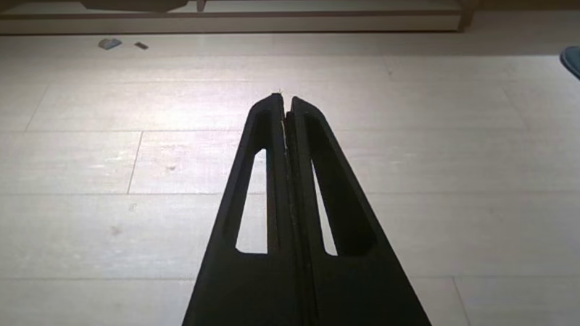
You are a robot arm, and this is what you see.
**Does the spot at pixel 552,163 sit beyond the 23 in mark from the camera?**
Yes.

**Looking at this photo, is the spot at pixel 63,203 farther from the camera than the spot at pixel 204,106?**
No.

**Work out whether the spot at pixel 12,322 or the spot at pixel 532,125 is the more distant one. Tell me briefly.**
Farther: the spot at pixel 532,125

**distance from camera to the spot at pixel 164,312 in inches? Tell me briefly.**
31.2 in, roughly.

**the depth at the spot at pixel 293,82 in inches? Tell me briefly.**
Around 49.7 in.

